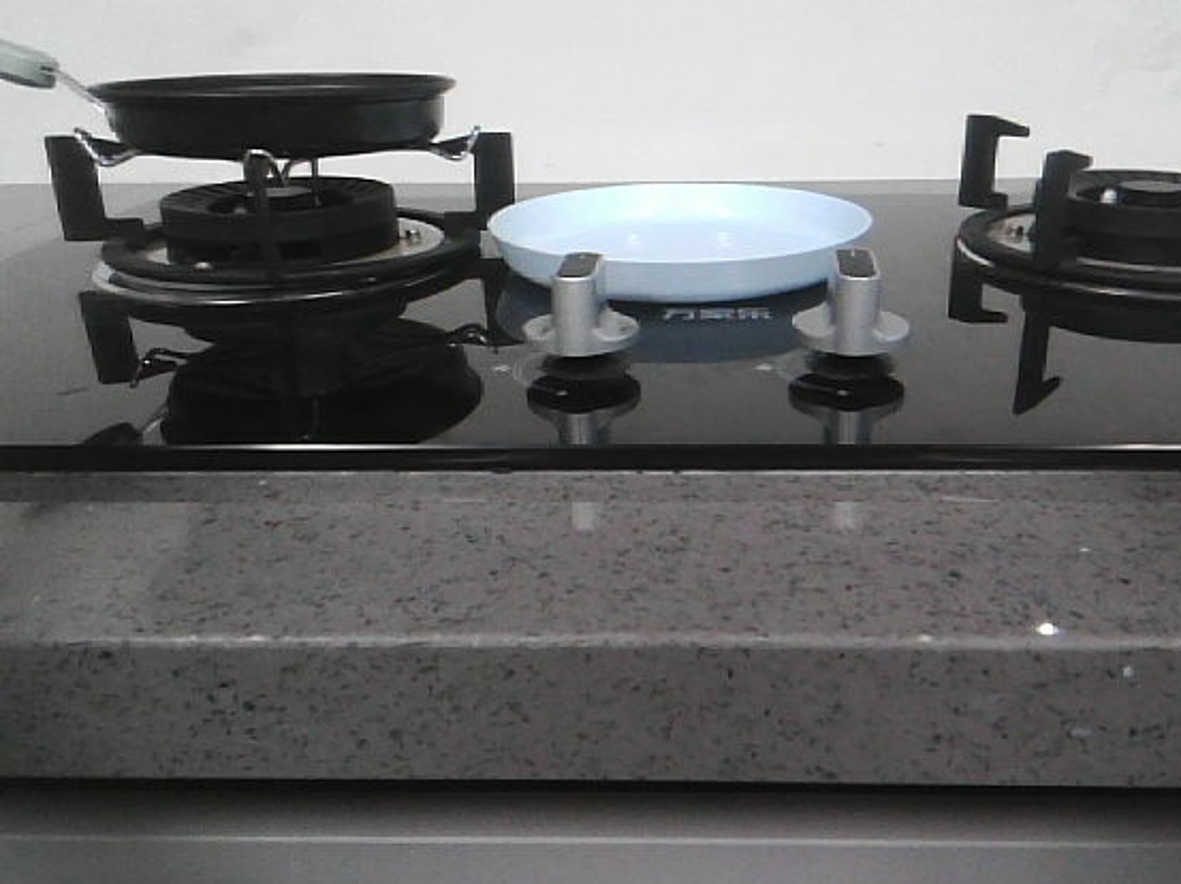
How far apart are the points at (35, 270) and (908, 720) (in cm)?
83.7
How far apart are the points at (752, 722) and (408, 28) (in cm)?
66.9
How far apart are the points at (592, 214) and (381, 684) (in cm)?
38.9
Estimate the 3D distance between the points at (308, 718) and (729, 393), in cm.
63.3
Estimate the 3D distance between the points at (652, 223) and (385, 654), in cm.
40.0
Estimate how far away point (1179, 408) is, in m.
0.849
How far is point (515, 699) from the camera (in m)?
0.241
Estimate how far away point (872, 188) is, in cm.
78.2
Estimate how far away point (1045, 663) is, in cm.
23.5
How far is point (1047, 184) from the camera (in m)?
0.448
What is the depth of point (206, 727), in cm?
24.5
